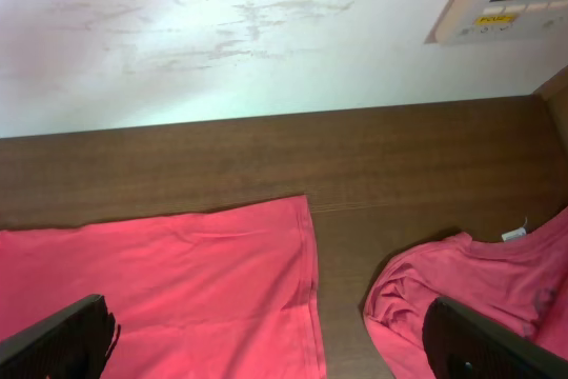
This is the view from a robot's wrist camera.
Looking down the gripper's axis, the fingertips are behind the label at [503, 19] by 299 millimetres.
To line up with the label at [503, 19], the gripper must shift right.
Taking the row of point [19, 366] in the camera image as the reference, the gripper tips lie above it.
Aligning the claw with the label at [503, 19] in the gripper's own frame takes 228 millimetres to the right and 84 millimetres up.
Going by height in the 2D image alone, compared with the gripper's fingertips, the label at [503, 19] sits higher.
